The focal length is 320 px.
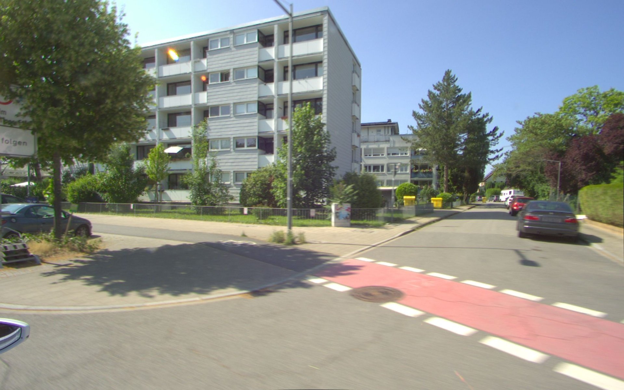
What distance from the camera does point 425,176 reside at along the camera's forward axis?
5410cm

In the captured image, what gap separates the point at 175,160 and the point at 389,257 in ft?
82.5

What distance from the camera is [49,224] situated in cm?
1014

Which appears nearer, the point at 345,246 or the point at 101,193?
the point at 345,246

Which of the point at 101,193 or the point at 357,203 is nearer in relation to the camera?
the point at 357,203

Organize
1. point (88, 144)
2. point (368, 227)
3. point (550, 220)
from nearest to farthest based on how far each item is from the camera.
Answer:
point (88, 144) → point (550, 220) → point (368, 227)

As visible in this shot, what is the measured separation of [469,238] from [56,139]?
12443 mm

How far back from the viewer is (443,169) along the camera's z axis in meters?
52.3

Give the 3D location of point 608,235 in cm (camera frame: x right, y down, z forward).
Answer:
(1142, 129, 1232)

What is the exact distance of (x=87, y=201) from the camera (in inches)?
976

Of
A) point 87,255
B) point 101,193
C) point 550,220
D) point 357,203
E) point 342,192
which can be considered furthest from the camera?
point 101,193

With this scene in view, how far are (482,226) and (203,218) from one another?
14655mm

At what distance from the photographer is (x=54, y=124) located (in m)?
7.64

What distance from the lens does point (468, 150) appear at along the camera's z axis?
42.2m

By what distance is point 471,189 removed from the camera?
184ft

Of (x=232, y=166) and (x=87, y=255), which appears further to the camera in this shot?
(x=232, y=166)

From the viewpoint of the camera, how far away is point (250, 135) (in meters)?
25.4

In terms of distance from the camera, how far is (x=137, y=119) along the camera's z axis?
9.35m

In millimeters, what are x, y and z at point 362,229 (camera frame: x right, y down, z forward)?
(2115, 1167, 13478)

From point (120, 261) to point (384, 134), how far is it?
53242mm

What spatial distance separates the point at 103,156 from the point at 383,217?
1191 centimetres

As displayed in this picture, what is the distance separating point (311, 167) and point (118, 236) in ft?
31.7

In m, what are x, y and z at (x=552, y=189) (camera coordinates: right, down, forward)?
(23.25, -1.02, 30.86)
